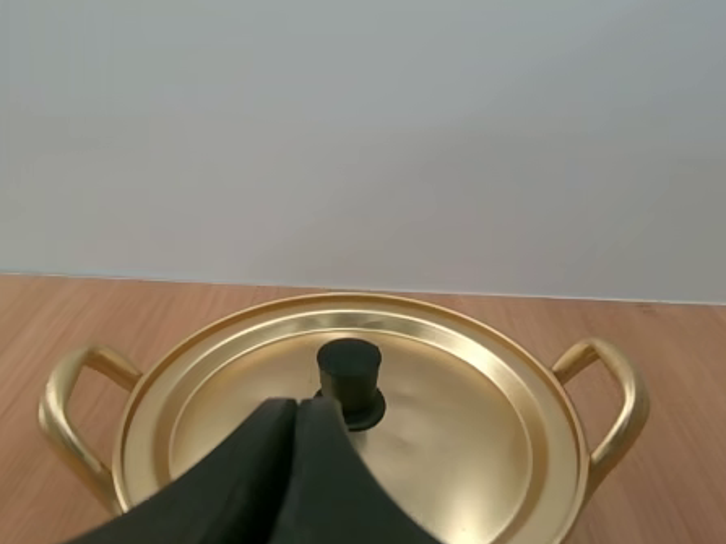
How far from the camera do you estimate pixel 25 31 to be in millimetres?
366

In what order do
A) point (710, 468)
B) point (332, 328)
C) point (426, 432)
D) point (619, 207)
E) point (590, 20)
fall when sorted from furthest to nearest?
point (619, 207)
point (590, 20)
point (710, 468)
point (332, 328)
point (426, 432)

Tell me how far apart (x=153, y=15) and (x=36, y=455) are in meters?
0.24

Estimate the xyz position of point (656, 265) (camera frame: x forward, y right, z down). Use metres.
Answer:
(0.431, 0.202, -0.004)

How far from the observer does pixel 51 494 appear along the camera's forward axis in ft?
0.92

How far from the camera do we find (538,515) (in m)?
0.19

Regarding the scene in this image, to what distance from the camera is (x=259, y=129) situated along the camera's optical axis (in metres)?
0.39

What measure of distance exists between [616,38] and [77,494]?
0.37 m

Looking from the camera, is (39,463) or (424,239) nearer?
(39,463)

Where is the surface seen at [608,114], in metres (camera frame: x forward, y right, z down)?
(0.381, 0.149, -0.096)

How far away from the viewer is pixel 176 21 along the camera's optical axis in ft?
1.18

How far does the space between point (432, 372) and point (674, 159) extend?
248 millimetres

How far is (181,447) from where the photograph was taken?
21.5 cm

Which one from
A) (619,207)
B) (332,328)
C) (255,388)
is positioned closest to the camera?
(255,388)

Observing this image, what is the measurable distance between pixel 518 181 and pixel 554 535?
0.26 metres

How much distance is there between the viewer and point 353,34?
36.2 cm

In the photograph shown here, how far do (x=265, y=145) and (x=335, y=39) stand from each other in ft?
0.26

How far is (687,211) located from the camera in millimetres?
411

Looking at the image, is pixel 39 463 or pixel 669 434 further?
pixel 669 434

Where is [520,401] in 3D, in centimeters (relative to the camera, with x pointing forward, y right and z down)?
(24.1, 6.0, 5.0)

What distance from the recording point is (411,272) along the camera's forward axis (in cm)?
43.9

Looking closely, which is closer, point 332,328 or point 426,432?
point 426,432

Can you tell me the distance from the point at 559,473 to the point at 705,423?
0.578ft
